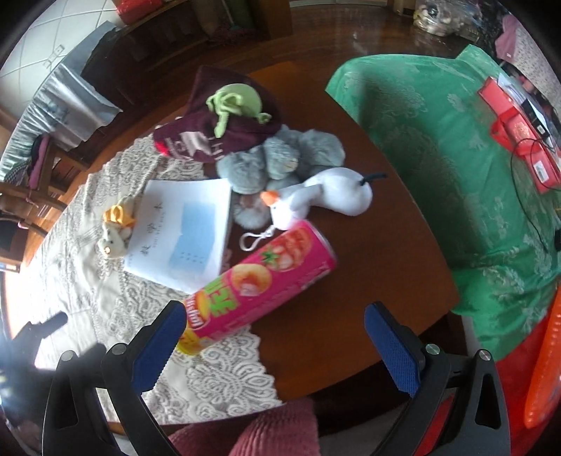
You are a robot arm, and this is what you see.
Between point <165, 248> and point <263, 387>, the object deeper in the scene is point <165, 248>.
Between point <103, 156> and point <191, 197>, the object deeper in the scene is point <103, 156>.
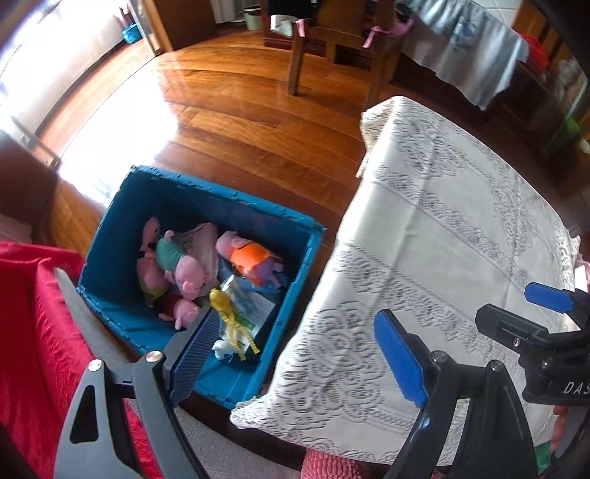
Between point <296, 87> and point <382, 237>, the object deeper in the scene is point <296, 87>.
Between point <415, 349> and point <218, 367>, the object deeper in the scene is point <218, 367>.
